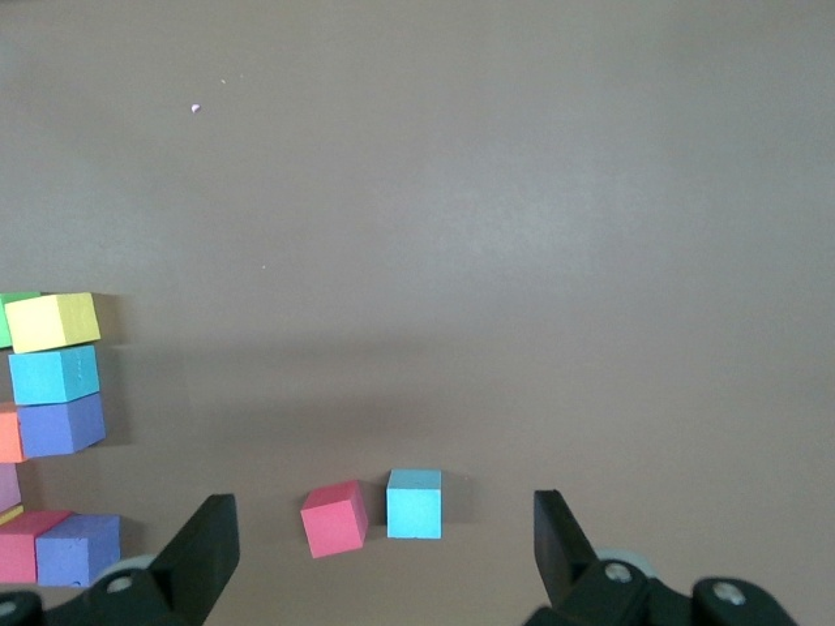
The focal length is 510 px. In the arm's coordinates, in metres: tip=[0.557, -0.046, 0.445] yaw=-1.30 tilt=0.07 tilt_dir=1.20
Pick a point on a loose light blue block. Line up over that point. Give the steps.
Loose light blue block: at (415, 504)
Where the gripper would land: (428, 337)
Error right in the picture ≈ -0.015 m
Error up in the picture ≈ -0.185 m
Picture right, in the arm's axes = (cos(yaw), sin(yaw)) = (cos(-1.30), sin(-1.30)) = (0.267, -0.964)
Picture up, in the arm's axes = (-sin(yaw), cos(yaw)) = (0.964, 0.267)
Move = error right × picture right + error up × picture up = -0.015 × (0.267, -0.964) + (-0.185) × (0.964, 0.267) = (-0.182, -0.035) m
Target = tip + move = (0.557, -0.046) + (-0.182, -0.035) = (0.375, -0.081) m
Length of the move = √((-0.182)² + (-0.035)²) = 0.185 m
Lined up to begin with (within 0.02 m)? 0.185 ≥ 0.02, so no
